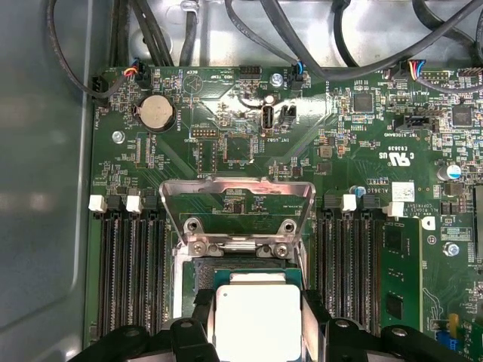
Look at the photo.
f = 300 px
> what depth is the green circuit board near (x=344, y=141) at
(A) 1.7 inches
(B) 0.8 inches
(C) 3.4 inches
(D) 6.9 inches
(D) 6.9 inches
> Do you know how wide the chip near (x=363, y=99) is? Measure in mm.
11 millimeters
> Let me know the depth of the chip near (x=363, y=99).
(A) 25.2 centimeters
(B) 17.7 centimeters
(B) 17.7 centimeters
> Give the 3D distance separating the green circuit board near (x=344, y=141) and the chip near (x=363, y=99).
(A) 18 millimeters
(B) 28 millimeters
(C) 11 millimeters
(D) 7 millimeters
(B) 28 millimeters
